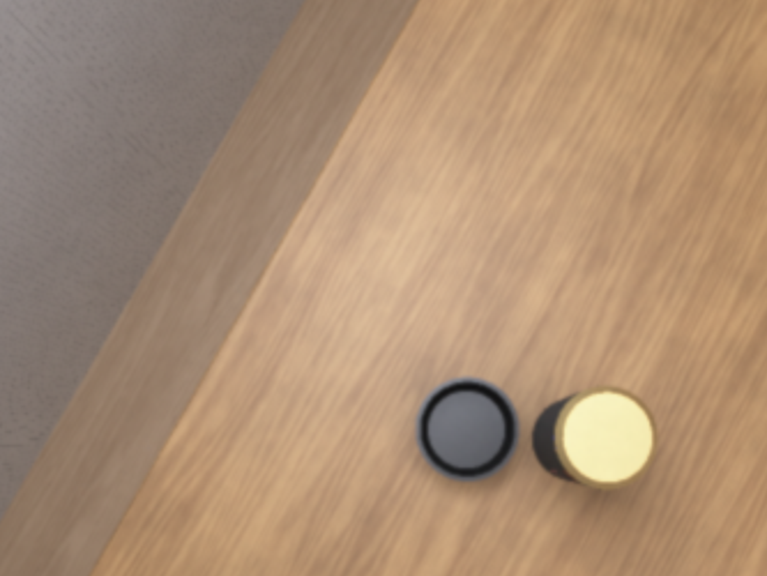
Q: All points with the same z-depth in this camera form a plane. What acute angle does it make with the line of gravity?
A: 80 degrees
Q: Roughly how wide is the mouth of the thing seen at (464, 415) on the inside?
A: 5.9 cm
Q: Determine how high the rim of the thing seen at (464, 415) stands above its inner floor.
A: 2.1 cm
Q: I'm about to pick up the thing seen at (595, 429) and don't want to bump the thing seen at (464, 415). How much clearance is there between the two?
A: 1.0 cm
